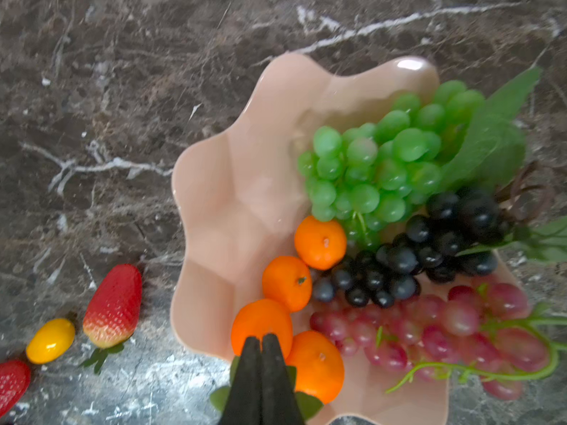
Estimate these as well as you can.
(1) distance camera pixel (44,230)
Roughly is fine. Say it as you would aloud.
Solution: twenty centimetres
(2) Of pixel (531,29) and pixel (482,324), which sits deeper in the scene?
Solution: pixel (531,29)
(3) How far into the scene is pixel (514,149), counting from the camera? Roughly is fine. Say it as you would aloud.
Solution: seventeen centimetres
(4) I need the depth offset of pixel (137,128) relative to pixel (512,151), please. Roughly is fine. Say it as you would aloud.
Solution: four centimetres
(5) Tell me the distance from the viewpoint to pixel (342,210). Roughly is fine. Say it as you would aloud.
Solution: eighteen centimetres
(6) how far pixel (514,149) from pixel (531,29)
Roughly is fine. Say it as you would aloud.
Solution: twenty centimetres
